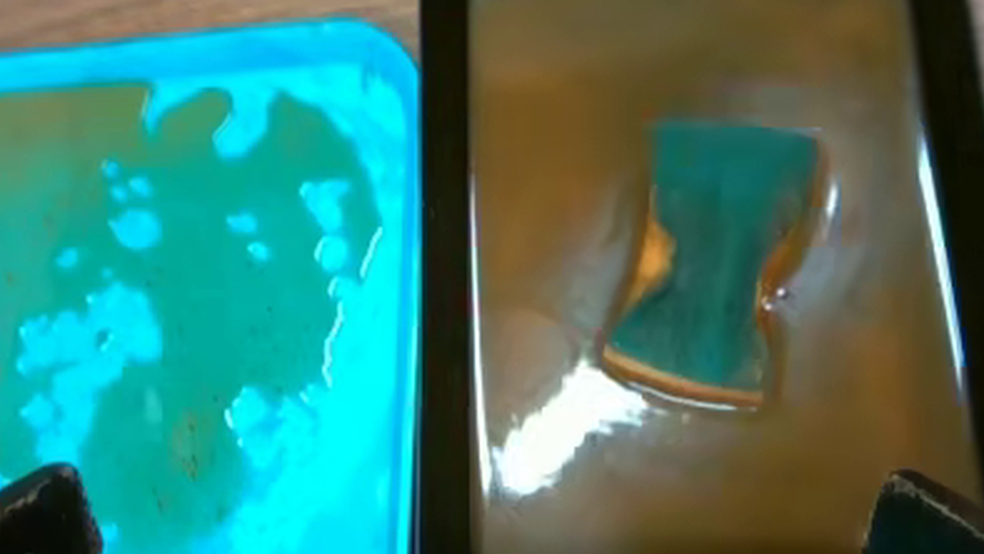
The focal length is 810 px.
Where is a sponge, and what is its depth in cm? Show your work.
Pixel: (735, 193)
Edges: (685, 397), (745, 125)
Size in the image = sqrt((745 - 685)^2 + (397 - 125)^2) = 279 px
True size: about 9.4 cm
Depth = focal length * true size / size in the image = 810 * 9.4 / 279 = 27.3 cm
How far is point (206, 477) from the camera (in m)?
0.331
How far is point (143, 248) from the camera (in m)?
0.367
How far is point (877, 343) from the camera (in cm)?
27.5
